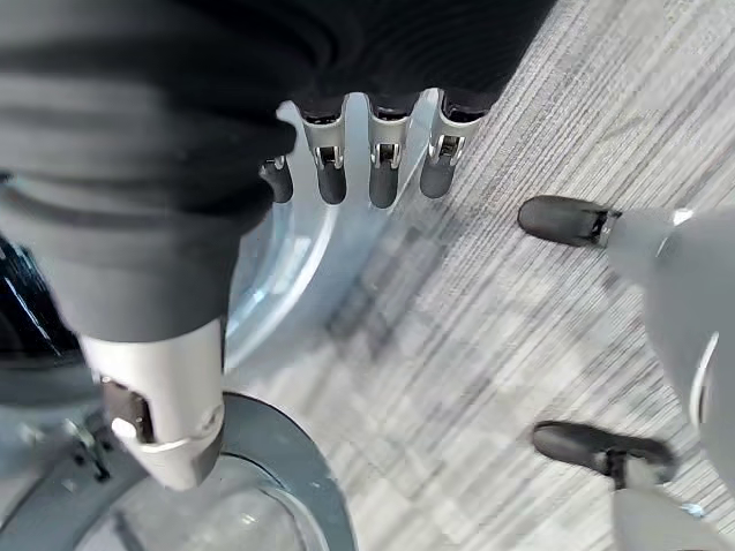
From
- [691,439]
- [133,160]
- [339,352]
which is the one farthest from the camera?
[339,352]

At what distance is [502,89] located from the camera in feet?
0.306

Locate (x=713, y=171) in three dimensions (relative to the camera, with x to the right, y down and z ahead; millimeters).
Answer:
(415, -125, 460)

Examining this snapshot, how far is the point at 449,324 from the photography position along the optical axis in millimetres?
618

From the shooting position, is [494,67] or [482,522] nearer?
[494,67]

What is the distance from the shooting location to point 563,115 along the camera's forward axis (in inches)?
20.47

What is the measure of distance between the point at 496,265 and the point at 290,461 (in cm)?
40.6

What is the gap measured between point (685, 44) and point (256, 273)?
1.890 feet

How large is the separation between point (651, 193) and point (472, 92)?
532 millimetres

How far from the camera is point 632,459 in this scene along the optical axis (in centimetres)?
51.2

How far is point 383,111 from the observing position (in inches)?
4.85

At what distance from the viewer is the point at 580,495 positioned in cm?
56.5

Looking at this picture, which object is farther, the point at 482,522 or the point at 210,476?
the point at 482,522

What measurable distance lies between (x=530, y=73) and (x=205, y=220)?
0.602 meters

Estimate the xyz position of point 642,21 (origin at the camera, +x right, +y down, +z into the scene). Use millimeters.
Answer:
(338, -314, 476)

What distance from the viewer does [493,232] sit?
57.4cm

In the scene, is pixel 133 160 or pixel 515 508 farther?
pixel 515 508

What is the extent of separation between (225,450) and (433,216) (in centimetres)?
44.7

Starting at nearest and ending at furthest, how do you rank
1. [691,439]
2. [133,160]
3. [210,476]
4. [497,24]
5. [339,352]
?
[133,160]
[497,24]
[210,476]
[691,439]
[339,352]

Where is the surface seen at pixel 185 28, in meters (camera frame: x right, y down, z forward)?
(-0.020, -0.026, 0.039)

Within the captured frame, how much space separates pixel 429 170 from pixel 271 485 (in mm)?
370

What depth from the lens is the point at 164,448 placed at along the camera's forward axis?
2.57 inches

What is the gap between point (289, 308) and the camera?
43.8 cm
